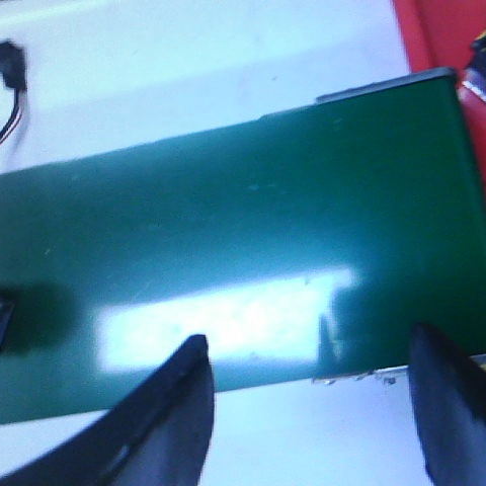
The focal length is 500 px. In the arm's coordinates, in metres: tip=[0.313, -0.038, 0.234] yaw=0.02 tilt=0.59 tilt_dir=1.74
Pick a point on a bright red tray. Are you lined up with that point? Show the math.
Bright red tray: pixel (439, 29)
Going straight down, the gripper lands at: (345, 354)
Offset right in the picture ≈ 0.071 m
Offset up in the picture ≈ 0.218 m
Picture right, in the arm's axes = (cos(yaw), sin(yaw)) = (cos(0.02), sin(0.02)) = (1.000, 0.020)
Picture up, in the arm's axes = (-sin(yaw), cos(yaw)) = (-0.020, 1.000)
Move = offset right × picture right + offset up × picture up = 0.071 × (1.000, 0.020) + 0.218 × (-0.020, 1.000) = (0.067, 0.219) m
New position = tip + move = (0.313, -0.038) + (0.067, 0.219) = (0.380, 0.181) m
Length of the move = √(0.067² + 0.219²) = 0.229 m
Lined up (within 0.02 m)? 0.229 ≥ 0.02, so no
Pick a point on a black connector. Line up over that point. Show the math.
Black connector: pixel (5, 55)
Going straight down, the gripper lands at: (345, 354)
Offset right in the picture ≈ -0.247 m
Offset up in the picture ≈ 0.221 m
Picture right, in the arm's axes = (cos(yaw), sin(yaw)) = (cos(0.02), sin(0.02)) = (1.000, 0.020)
Picture up, in the arm's axes = (-sin(yaw), cos(yaw)) = (-0.020, 1.000)
Move = offset right × picture right + offset up × picture up = -0.247 × (1.000, 0.020) + 0.221 × (-0.020, 1.000) = (-0.251, 0.216) m
New position = tip + move = (0.313, -0.038) + (-0.251, 0.216) = (0.062, 0.178) m
Length of the move = √((-0.251)² + 0.216²) = 0.331 m
Lined up before the move (within 0.02 m)? 0.331 ≥ 0.02, so no
